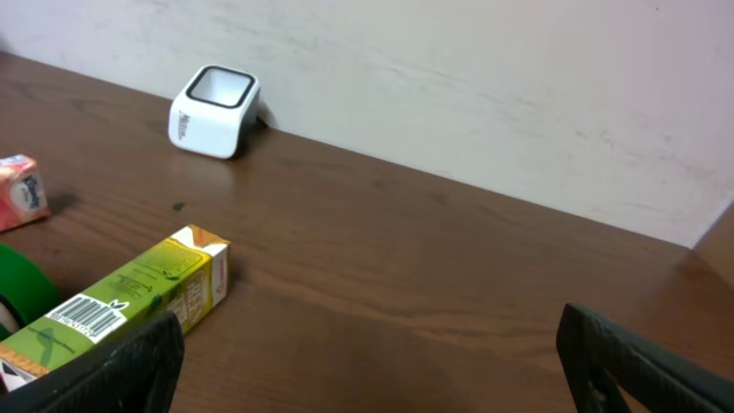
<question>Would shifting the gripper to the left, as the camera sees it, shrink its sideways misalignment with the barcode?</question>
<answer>yes</answer>
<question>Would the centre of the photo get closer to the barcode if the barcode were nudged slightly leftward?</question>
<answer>no</answer>
